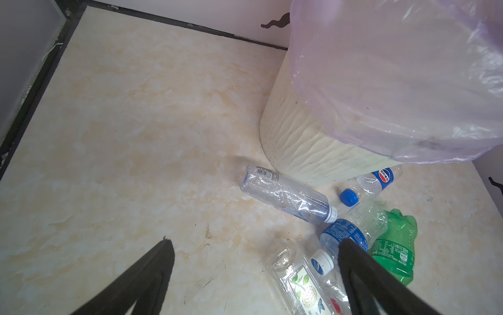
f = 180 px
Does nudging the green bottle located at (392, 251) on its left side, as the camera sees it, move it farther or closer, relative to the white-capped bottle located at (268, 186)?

farther

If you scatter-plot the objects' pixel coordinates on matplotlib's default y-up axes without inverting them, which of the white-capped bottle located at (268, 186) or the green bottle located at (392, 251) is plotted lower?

the white-capped bottle

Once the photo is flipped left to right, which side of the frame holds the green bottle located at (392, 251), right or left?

left

